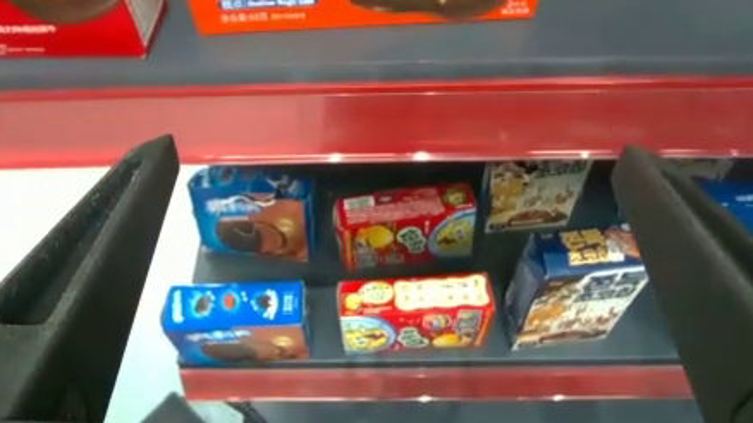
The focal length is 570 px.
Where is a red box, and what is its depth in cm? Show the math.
Position in the image: (403, 313)
Endpoints: (340, 318), (493, 309)
Apparent size = sqrt((493 - 340)^2 + (318 - 309)^2) = 153 px
Actual size ≈ 14.5 cm
Distance = focal length * actual size / apparent size = 570 * 14.5 / 153 = 54.0 cm
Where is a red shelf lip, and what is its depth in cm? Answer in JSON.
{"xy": [566, 116], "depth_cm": 27.1}
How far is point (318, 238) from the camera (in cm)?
67.0
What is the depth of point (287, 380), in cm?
58.7
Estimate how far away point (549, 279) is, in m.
0.483
